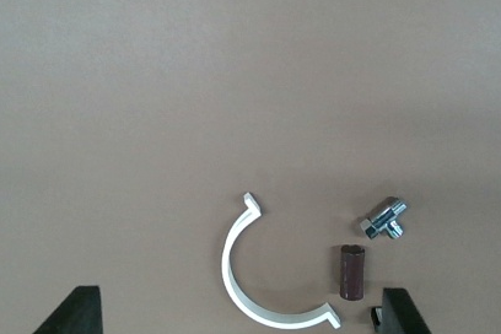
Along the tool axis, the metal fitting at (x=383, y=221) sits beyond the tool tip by 40.2 cm.
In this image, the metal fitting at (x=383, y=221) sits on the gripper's right.
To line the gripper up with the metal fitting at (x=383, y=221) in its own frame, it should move 14.4 cm to the right and 7.7 cm down.
